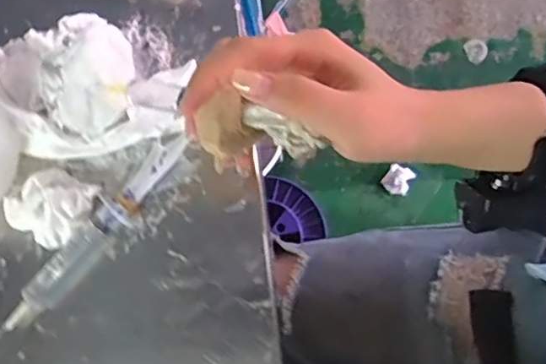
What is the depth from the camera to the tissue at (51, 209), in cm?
38.0
